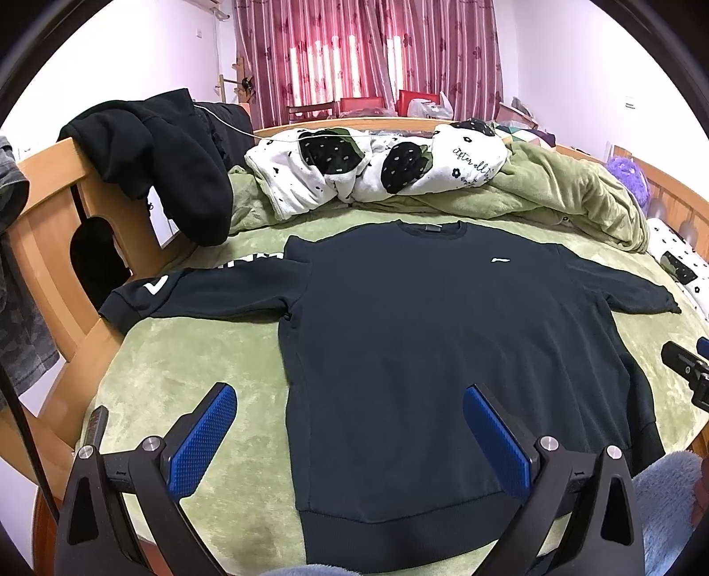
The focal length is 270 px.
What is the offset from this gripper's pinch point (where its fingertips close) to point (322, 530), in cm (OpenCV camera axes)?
(-2.2, 14.3, 3.5)

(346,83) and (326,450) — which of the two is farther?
(346,83)

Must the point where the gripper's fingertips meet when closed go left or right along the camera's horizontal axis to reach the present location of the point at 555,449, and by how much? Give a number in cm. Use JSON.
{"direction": "right", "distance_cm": 6.4}

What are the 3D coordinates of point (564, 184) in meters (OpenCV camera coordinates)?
(0.620, -0.359, 0.547)

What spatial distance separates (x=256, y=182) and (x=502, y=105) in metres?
2.41

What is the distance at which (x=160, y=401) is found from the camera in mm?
279

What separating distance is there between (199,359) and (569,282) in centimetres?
68.1

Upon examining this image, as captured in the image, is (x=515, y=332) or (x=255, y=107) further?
(x=255, y=107)

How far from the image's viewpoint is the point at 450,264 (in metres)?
0.49

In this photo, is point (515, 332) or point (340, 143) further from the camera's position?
point (340, 143)

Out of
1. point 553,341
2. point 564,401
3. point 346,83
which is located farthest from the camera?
point 346,83

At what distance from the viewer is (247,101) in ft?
5.86

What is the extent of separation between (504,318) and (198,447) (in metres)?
0.41

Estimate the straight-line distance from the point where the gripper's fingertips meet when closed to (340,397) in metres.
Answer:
0.16

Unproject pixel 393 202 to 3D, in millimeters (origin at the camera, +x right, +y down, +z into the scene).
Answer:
(119, -296, 713)

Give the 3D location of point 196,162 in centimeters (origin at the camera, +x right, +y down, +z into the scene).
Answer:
(-28.5, -27.1, 39.4)

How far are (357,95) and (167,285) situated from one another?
2212 mm

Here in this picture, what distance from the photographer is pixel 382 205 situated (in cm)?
73.2

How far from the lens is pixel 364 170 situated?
0.67 metres

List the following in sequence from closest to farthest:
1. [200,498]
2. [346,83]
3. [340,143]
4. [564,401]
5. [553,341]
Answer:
[200,498]
[564,401]
[553,341]
[340,143]
[346,83]

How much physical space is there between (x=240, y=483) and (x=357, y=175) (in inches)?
28.43

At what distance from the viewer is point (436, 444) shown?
0.765 ft

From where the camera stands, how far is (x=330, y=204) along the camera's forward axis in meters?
0.74

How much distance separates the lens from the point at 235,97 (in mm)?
1763

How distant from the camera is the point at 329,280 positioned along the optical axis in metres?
0.44

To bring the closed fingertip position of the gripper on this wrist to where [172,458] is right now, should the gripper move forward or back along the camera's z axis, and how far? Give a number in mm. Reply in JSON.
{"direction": "back", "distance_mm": 72}

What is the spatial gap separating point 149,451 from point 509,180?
2.788ft
